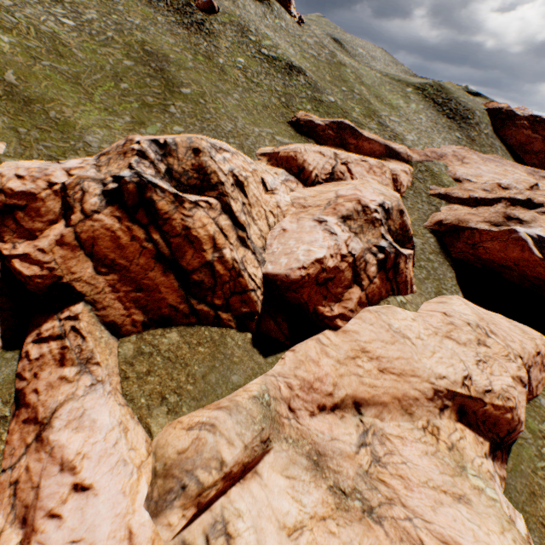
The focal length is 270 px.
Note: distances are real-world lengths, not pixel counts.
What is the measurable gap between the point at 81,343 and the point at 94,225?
610 centimetres

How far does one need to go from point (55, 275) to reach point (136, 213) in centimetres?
505

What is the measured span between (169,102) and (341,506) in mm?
35912

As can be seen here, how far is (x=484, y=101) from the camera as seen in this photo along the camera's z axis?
6881 centimetres

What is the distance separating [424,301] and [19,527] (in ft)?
93.8

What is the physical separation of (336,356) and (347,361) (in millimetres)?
721

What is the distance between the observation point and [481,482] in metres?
13.9

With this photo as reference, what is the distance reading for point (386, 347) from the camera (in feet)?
58.9

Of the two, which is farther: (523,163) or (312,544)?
(523,163)

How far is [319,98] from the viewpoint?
41656 millimetres

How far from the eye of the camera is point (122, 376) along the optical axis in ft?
47.3

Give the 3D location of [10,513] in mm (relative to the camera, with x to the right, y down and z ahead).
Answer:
(-10000, 9219, 10406)

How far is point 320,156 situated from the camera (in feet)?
94.0

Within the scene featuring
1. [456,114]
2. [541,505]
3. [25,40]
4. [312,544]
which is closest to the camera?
[312,544]

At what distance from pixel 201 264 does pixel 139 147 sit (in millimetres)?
7965

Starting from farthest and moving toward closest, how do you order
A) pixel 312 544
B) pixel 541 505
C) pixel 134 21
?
pixel 134 21, pixel 541 505, pixel 312 544

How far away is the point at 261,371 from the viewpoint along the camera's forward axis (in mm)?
16734

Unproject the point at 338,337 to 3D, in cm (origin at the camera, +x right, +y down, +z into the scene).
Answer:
(449, 443, 1853)

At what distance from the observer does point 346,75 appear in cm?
5053

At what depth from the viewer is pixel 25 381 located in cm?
1284

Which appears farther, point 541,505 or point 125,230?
point 541,505

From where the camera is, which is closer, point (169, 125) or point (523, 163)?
point (169, 125)

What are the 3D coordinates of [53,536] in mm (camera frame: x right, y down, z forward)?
(-7764, 9362, 9648)
